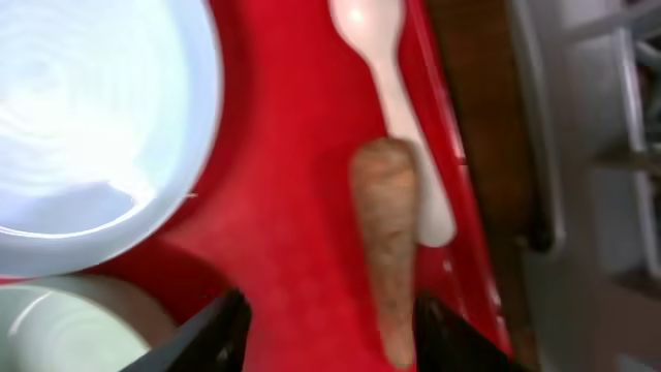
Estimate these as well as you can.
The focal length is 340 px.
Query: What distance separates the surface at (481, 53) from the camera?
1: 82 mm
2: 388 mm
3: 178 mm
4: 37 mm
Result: 3
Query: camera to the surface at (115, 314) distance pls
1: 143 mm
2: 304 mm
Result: 1
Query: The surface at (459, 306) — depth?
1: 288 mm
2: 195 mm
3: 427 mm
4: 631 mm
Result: 2
